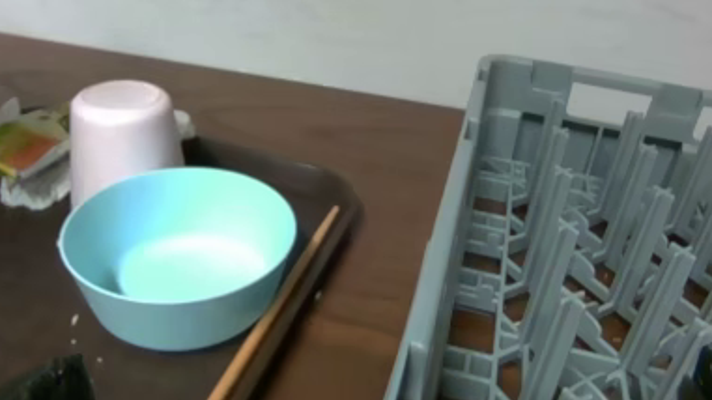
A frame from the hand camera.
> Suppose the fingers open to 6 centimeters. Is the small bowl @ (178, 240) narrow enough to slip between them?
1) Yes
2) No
2)
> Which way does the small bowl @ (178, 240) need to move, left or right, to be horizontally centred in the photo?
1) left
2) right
2)
